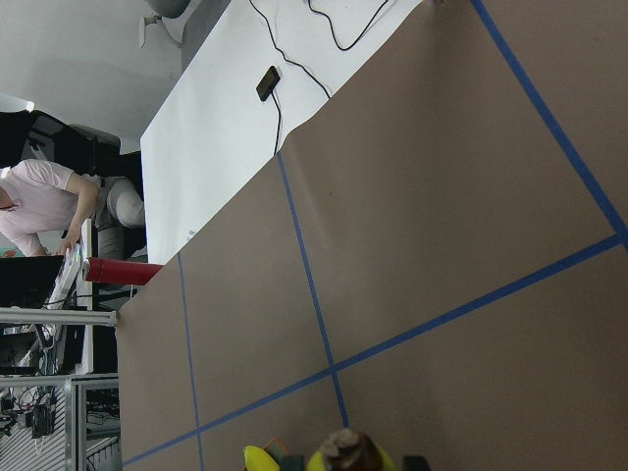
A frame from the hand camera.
How far is point (338, 360) from me, looking through this camera? 643mm
Say the depth of point (178, 313). 1029mm
depth of point (413, 103) 609mm
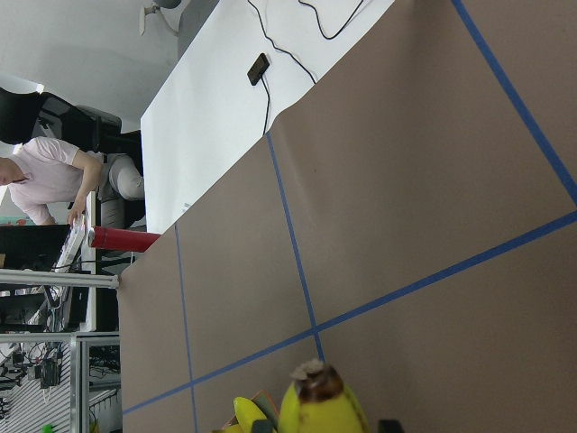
How far is point (483, 335) from me, looking through this camera? 465mm
Say the depth of point (398, 108). 599mm
depth of point (476, 207) 493mm
